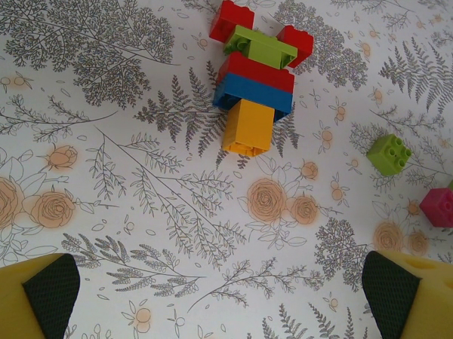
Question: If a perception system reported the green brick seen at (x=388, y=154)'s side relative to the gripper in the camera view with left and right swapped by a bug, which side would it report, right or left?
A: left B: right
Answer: A

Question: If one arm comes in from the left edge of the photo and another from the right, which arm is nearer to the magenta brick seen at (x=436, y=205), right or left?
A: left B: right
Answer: B

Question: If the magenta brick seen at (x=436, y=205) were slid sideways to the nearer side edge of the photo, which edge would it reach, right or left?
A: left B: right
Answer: B

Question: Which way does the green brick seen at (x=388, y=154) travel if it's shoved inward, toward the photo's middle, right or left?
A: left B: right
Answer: A

